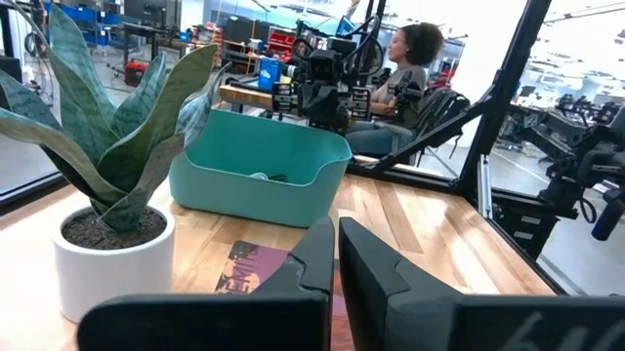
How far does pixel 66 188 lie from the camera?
1.490 feet

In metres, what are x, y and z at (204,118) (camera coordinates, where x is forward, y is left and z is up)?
(0.274, 0.096, 0.052)

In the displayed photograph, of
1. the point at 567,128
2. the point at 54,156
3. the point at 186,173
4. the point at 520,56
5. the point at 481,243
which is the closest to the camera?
the point at 54,156

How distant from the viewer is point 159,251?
277mm

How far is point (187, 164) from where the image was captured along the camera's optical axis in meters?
0.43

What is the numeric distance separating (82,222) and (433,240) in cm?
48.2

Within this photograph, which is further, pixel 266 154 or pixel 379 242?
pixel 266 154

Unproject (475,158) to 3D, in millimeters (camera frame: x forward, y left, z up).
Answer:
(733, -374, 45)

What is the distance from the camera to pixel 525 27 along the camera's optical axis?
0.64 meters

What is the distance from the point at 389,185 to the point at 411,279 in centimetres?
70.2

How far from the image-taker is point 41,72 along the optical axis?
11.657 ft

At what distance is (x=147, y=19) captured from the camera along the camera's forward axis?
465.2 cm

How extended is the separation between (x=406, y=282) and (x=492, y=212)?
0.72 meters

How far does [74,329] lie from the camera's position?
0.26 metres

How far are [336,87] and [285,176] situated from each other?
0.20 m

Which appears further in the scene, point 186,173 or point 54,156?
point 186,173

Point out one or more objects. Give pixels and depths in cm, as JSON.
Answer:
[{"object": "bin", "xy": [260, 167], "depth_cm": 61.5}, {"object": "table", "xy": [410, 224], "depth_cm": 57.0}]

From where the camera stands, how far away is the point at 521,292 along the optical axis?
1.448 feet
